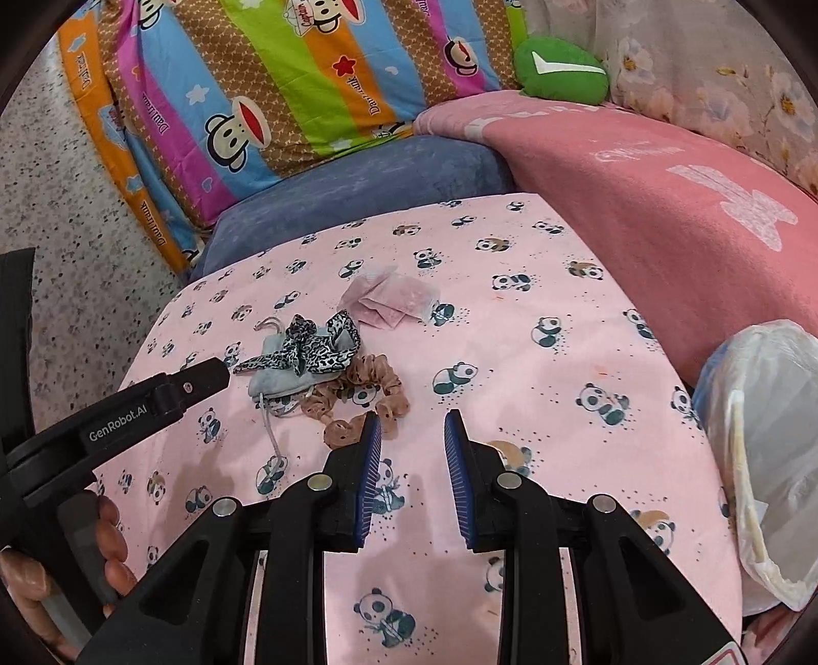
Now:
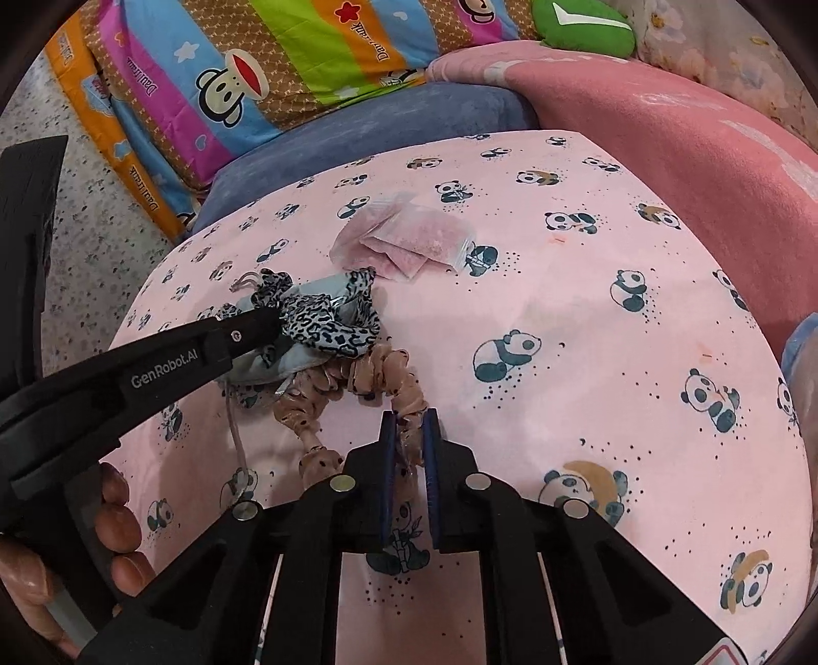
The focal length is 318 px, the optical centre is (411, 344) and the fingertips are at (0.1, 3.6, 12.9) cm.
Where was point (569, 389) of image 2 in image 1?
[494, 398]
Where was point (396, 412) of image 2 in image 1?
[379, 411]
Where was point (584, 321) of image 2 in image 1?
[509, 355]
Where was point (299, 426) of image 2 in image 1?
[320, 412]
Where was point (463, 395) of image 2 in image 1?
[425, 402]
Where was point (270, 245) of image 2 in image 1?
[284, 295]
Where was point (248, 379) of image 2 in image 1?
[277, 392]
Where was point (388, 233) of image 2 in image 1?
[378, 295]
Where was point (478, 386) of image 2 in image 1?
[435, 397]
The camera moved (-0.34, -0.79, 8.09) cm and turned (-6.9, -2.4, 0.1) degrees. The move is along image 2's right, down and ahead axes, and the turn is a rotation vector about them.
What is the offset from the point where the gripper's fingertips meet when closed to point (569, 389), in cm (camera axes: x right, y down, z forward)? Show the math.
In image 1: (494, 398)
Lens distortion: too large to triangulate
Depth by eye ≈ 11.8 cm
Right of the camera ≈ 6.5 cm
Down from the camera ≈ 1.8 cm
From the fingertips = (right, down, depth) − fingertips = (6.5, 1.8, 11.8) − (0.1, 3.6, 12.9) = (6.4, -1.8, -1.1) cm
Would the fingertips close on that exact spot? no
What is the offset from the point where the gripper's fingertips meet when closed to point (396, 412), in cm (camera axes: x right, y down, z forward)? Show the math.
In image 1: (379, 411)
Lens distortion: small
With the camera's turn undone = (379, 411) rotated by (6.9, 2.4, -0.1) degrees = (393, 372)
Disparity in y = 372 − 412 = -40 px
Pixels from centre = 372 − 344 = 28 px
Depth = (focal length × move down − pixels from centre × move ahead) / disparity = (318 × (-0.79) − 28 × 8.09) / (-40) = (-251.22 − 226.52) / (-40) = -477.74 / (-40) = 11.9 cm
Right of the camera = (x − centre x) × depth / focal length = (396 − 411) × 11.9 / 318 = -0.6 cm
Down from the camera = (y − centre y) × depth / focal length = (412 − 344) × 11.9 / 318 = 2.5 cm
From the fingertips = (right, down, depth) − fingertips = (-0.6, 2.5, 11.9) − (0.1, 3.6, 12.9) = (-0.7, -1.1, -1.0) cm
Would the fingertips close on that exact spot? maybe
